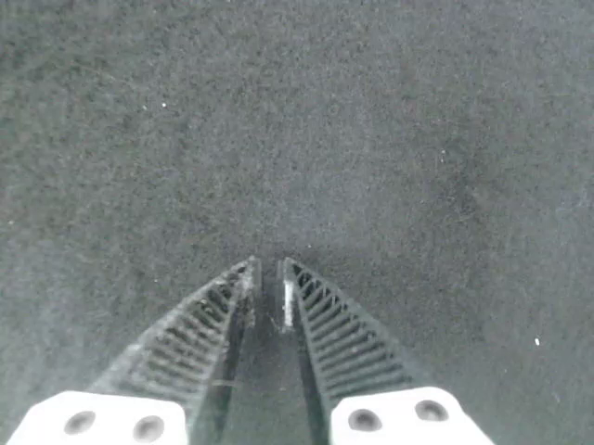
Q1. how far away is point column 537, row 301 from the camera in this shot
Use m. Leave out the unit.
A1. 0.152

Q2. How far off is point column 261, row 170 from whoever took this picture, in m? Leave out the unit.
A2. 0.130

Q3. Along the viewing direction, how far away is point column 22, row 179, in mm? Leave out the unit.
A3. 116

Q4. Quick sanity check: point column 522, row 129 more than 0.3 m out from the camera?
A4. no

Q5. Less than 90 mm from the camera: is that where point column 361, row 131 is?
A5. no

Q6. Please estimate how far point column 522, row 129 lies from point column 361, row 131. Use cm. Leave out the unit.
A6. 6.1

